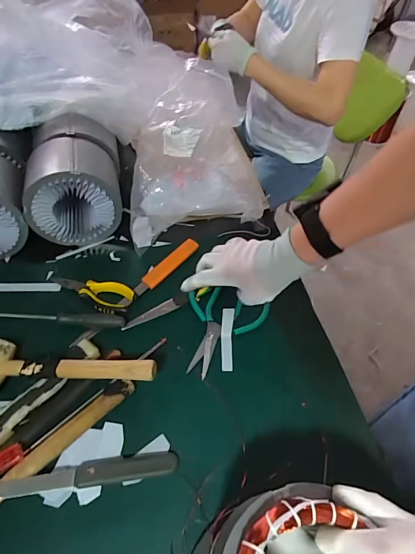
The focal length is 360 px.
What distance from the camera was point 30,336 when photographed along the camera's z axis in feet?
1.839

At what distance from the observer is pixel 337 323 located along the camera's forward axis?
1542 millimetres

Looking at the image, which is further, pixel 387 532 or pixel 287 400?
pixel 287 400

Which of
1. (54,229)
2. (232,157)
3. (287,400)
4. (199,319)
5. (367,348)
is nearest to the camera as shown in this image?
(287,400)

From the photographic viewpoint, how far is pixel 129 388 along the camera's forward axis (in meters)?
0.503

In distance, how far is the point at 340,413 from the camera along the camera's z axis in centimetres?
51.2

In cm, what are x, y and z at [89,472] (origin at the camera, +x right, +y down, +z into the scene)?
(-14.1, 23.3, 43.6)

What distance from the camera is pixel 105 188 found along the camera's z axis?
0.613 meters

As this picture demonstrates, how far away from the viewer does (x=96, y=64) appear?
717 millimetres

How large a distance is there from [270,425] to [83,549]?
26.4 centimetres

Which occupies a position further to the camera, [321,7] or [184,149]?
[321,7]

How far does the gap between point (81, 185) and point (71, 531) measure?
1.567ft

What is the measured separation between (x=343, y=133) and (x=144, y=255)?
1006 millimetres

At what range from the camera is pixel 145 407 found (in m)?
0.502

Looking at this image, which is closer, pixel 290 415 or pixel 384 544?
pixel 384 544

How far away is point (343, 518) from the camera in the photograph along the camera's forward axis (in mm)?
286

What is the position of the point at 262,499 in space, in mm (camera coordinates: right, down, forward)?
(48, 194, 318)

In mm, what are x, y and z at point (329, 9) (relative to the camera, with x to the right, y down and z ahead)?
(302, -663, 903)

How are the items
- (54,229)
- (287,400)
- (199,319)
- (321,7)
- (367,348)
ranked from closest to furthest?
(287,400)
(199,319)
(54,229)
(321,7)
(367,348)

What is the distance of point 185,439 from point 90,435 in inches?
4.93

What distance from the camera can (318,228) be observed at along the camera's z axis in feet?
1.389

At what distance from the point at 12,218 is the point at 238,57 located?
2.129 ft

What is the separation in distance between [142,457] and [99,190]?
413mm
